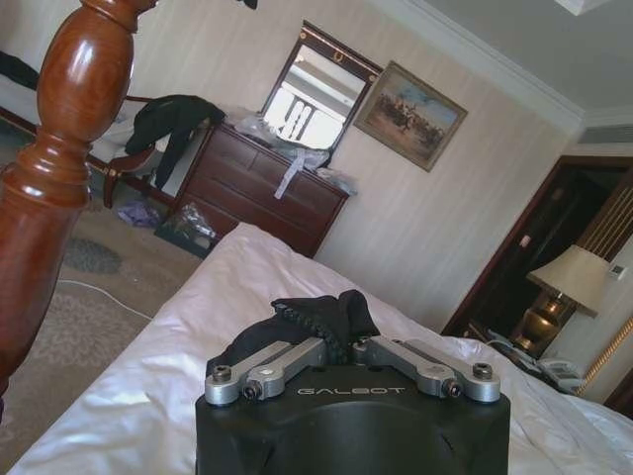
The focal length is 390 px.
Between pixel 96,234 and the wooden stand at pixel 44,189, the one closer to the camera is the wooden stand at pixel 44,189.
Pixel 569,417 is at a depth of 1.37 metres.
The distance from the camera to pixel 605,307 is 2.37 metres.
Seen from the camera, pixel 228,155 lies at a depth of 2.93 metres.
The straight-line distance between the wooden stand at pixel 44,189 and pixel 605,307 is 2.87 metres.
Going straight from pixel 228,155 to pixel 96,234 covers 1.10 metres.
